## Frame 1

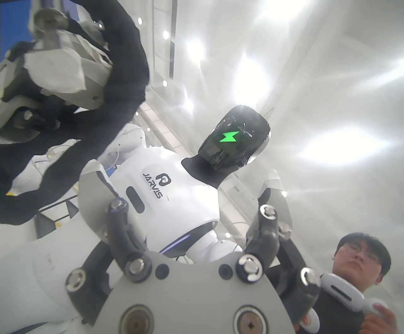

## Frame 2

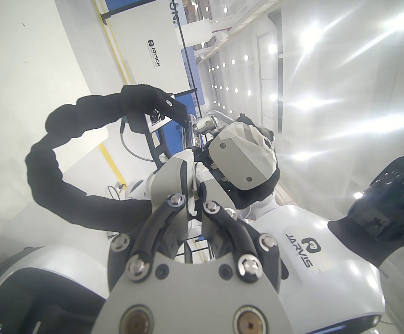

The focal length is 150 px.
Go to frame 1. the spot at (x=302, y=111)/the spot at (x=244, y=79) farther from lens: The spot at (x=244, y=79)
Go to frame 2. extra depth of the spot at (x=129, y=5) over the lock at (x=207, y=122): 1.9 meters
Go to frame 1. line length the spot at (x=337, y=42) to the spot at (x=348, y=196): 3.0 meters
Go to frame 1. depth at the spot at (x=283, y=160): 4.0 meters
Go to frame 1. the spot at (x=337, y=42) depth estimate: 2.4 meters
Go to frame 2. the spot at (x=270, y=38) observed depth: 4.7 meters
